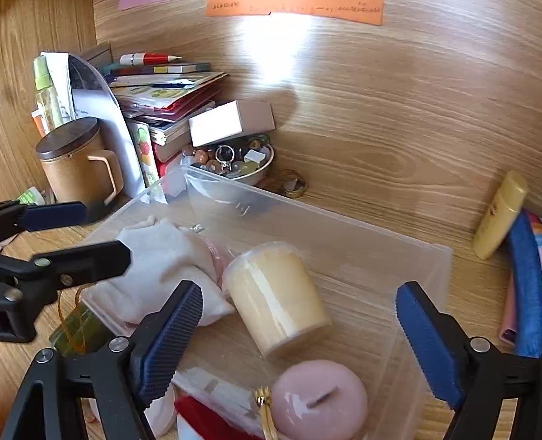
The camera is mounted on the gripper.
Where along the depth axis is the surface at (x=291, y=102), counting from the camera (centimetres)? Approximately 31.6 centimetres
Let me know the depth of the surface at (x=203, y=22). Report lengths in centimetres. Approximately 29.4 centimetres
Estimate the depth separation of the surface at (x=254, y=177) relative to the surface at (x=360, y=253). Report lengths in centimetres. Approximately 8.4 centimetres
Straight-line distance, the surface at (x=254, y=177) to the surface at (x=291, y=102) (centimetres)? Approximately 10.0 centimetres
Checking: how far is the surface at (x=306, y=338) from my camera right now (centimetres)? Approximately 17.8 centimetres
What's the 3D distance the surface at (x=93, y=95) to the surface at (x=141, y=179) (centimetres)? Approximately 12.4 centimetres
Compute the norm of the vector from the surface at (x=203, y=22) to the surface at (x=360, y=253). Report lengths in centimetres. Approximately 32.6 centimetres
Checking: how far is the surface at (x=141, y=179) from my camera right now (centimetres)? Approximately 33.1 centimetres
